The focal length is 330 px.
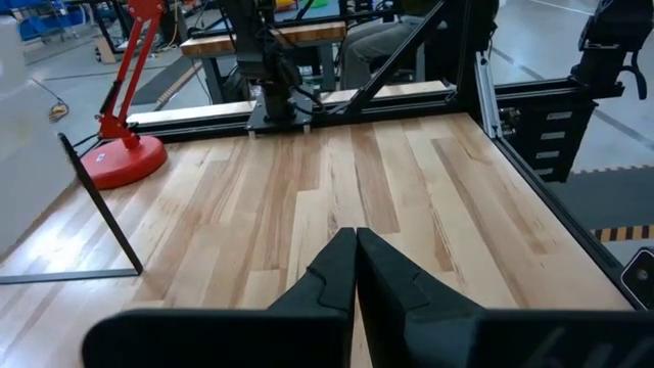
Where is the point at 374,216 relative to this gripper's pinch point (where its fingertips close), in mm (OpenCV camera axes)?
(49, 19, 323)

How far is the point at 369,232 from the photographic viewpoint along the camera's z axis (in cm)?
9.8

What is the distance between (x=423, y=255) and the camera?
37.1 centimetres

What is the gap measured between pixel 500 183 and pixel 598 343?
47.2 centimetres

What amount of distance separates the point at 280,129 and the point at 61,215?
382 millimetres

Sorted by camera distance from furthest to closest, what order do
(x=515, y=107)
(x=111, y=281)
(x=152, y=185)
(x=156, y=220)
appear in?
(x=515, y=107) → (x=152, y=185) → (x=156, y=220) → (x=111, y=281)

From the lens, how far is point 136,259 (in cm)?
38.7

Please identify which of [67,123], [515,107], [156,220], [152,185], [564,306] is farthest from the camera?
[67,123]

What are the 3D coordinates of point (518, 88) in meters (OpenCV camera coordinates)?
(0.384, -0.199, 0.666)

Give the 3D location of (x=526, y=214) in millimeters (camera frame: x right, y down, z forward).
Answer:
(243, 34, 404)

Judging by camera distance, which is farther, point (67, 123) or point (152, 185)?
point (67, 123)

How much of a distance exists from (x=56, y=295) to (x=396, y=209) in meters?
0.421

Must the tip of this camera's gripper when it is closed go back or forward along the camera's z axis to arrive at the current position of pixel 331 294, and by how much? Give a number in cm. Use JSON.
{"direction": "back", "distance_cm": 4.8}

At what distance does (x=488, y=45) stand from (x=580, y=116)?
0.808ft

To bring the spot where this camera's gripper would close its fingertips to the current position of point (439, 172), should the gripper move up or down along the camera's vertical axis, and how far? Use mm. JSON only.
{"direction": "up", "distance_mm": 41}

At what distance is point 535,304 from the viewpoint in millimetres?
308

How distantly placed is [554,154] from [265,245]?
0.629m

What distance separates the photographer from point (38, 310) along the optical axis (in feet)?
1.191

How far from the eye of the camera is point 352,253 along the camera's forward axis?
0.274ft

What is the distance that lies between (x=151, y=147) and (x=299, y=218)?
34.6 cm

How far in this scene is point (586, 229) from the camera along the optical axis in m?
0.370

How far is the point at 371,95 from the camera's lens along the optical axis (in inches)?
25.16

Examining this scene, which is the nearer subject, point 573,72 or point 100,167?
point 100,167

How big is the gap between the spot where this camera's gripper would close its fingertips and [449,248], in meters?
0.297

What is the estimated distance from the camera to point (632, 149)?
2030mm

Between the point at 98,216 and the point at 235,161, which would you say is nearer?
the point at 98,216

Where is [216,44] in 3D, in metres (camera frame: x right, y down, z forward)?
(-0.533, -0.671, 1.551)
